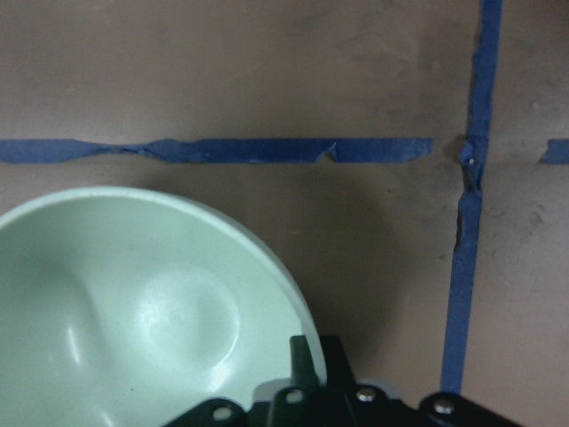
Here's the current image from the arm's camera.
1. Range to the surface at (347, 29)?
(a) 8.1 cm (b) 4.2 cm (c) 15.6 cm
c
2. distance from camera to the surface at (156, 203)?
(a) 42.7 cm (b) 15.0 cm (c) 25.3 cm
b
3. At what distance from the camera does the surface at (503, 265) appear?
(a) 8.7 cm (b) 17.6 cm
b
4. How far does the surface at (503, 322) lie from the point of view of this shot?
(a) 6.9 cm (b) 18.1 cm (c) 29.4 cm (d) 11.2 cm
b
